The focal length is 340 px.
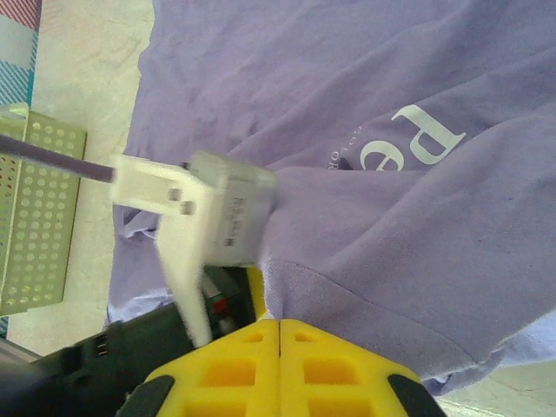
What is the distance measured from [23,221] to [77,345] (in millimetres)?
392

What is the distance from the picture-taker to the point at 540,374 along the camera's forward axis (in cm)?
20.6

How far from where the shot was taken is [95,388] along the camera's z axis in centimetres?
13.5

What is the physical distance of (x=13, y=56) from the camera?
666 millimetres

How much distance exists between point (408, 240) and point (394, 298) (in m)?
0.02

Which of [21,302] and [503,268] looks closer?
[503,268]

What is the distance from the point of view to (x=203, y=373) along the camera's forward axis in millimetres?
67

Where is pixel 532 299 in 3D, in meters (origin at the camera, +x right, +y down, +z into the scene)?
(0.102, 0.035, 0.133)

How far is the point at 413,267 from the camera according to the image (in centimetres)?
13.4

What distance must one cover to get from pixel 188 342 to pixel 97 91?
0.49 metres

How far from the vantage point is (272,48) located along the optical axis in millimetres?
339

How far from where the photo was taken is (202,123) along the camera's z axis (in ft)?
1.22

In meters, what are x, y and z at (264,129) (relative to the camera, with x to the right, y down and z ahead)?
(-0.009, -0.072, 0.310)

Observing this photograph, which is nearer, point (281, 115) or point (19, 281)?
point (281, 115)

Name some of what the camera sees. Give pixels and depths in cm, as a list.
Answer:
- shirt (347, 87): 27.5 cm

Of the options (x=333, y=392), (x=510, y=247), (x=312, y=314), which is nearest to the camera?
(x=333, y=392)

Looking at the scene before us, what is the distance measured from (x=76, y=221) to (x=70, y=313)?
134 millimetres

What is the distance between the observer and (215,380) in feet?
0.23
